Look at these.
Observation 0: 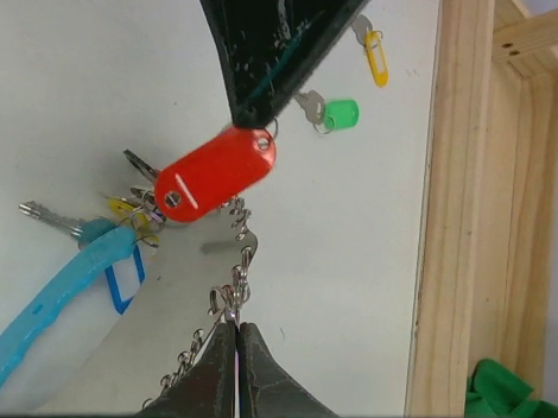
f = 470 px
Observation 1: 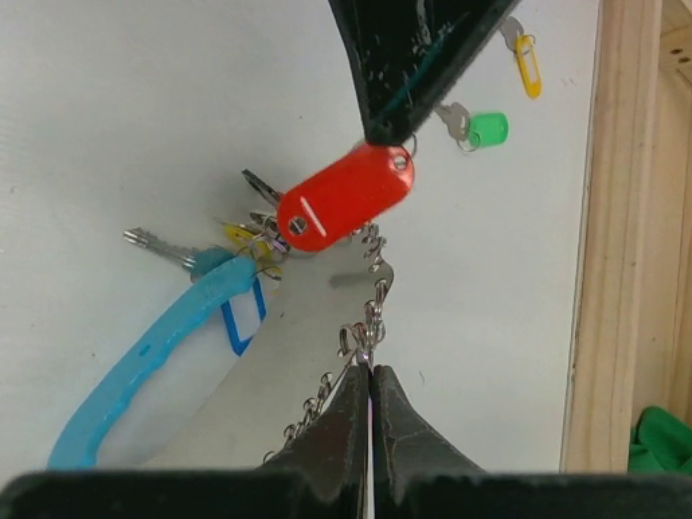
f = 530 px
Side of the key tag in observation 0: right.
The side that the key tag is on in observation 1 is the right.
